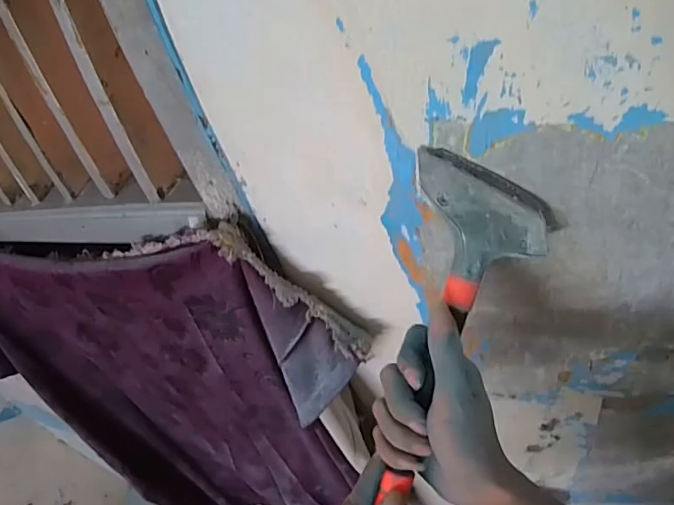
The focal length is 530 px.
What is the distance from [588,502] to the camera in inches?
31.88

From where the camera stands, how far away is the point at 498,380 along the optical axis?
0.538 metres

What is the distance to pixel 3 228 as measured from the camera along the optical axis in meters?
0.624

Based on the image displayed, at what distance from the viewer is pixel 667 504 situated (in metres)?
0.781

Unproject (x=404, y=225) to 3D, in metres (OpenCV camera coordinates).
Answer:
(0.049, -0.020, 0.383)

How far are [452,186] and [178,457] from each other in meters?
1.086

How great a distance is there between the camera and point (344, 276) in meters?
0.464

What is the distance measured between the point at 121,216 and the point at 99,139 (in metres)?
0.082

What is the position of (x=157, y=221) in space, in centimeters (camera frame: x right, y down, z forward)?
(-17.7, -3.1, 49.7)

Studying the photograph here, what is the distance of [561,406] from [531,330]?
0.554 feet

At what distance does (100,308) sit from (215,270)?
26.7cm

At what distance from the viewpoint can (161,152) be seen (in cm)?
47.0

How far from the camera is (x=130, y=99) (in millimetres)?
420

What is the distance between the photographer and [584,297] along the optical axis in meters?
0.401

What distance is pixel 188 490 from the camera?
119.7 cm

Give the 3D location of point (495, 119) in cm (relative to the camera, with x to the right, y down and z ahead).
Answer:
(9.4, -8.1, 30.2)

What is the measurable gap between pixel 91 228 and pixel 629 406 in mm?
637

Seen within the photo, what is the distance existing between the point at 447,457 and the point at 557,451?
1.473 ft
